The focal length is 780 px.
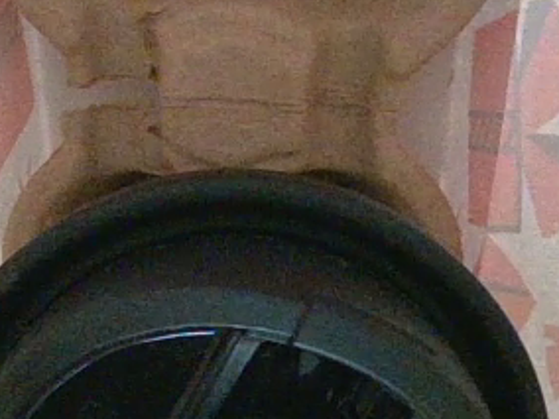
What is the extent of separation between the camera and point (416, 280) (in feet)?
0.31

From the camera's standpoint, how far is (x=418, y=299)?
0.09m

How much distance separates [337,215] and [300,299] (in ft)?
0.05

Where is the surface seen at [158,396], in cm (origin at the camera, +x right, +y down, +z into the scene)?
(-1.3, 2.0, 8.2)

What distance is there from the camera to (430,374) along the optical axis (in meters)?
0.08

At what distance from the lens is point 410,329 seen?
0.08m

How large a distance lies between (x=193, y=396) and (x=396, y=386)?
21 mm

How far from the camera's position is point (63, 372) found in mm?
81

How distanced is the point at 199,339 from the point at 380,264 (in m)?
0.03

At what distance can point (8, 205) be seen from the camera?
0.572 ft

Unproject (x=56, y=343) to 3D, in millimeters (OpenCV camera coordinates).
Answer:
(-24, 14, 82)

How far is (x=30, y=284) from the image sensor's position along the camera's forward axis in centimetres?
9.2

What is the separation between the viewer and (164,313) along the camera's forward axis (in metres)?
0.08

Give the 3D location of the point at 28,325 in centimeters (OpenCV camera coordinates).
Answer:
(-3.0, 1.4, 8.9)

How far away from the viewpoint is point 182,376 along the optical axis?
8.1 centimetres
